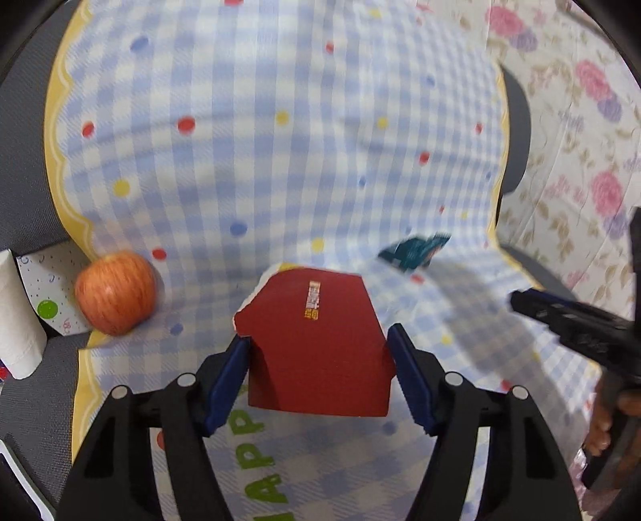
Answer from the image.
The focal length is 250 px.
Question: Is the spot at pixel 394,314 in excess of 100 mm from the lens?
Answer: Yes.

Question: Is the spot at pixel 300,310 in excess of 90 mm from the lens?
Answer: Yes.

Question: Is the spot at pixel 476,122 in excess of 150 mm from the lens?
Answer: Yes.

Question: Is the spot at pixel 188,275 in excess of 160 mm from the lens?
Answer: Yes.

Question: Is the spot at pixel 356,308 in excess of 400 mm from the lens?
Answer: No.

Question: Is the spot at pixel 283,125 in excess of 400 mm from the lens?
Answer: No.

